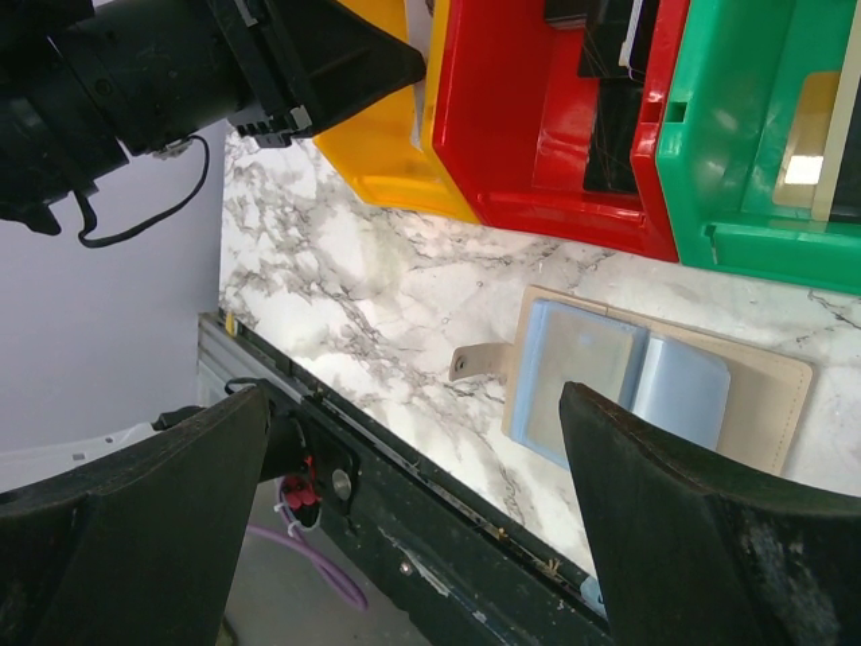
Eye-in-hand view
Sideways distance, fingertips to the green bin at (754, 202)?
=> right by 15.1 cm
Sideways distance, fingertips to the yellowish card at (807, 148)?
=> right by 16.4 cm
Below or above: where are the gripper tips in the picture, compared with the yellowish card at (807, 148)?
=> below
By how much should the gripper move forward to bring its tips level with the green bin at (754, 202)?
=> 11.2 cm
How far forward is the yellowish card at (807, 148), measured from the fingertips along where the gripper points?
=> 11.6 cm
